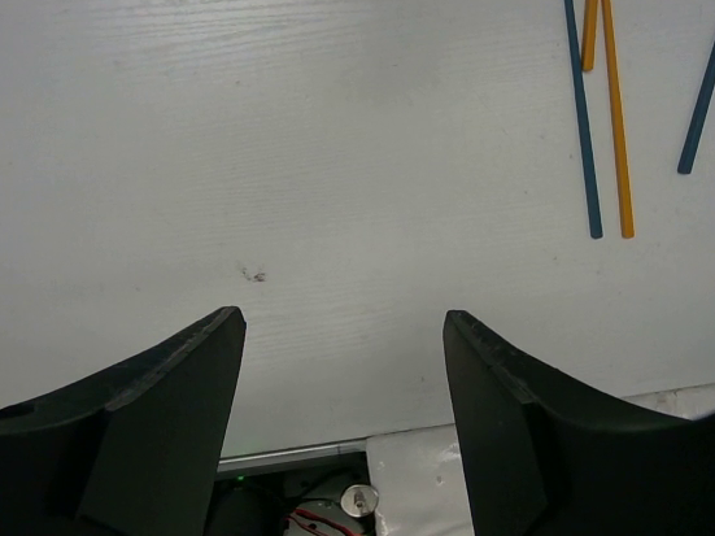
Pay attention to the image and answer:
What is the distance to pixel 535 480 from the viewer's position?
0.073 m

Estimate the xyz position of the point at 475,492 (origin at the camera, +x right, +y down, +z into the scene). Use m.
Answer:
(0.026, 0.049, 0.110)

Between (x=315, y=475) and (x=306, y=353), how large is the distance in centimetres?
10.5

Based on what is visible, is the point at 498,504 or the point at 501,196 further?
the point at 501,196

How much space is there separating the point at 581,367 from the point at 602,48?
0.230m

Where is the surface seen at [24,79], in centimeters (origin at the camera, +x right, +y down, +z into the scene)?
(-21.0, -11.9, 31.6)

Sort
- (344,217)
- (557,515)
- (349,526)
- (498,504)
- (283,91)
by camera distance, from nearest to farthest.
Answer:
1. (557,515)
2. (498,504)
3. (283,91)
4. (344,217)
5. (349,526)

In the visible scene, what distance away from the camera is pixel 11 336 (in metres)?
0.355

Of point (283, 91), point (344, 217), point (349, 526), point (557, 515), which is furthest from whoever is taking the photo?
point (349, 526)

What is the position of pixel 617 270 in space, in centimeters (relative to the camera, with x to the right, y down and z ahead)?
(19.1, 0.2, 37.1)

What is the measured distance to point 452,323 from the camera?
137mm

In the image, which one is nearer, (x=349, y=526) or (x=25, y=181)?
(x=25, y=181)

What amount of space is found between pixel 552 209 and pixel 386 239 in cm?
12.0

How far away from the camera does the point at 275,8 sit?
315 millimetres

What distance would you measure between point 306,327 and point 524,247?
167 mm

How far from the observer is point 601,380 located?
391 mm

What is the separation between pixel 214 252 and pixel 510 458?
0.296m

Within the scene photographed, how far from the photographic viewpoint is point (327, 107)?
33.1 centimetres

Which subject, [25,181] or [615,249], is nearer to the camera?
[25,181]

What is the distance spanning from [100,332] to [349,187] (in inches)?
8.02

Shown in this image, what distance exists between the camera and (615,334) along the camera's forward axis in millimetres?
383

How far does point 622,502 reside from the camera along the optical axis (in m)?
0.055

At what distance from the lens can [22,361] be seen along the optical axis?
360 millimetres
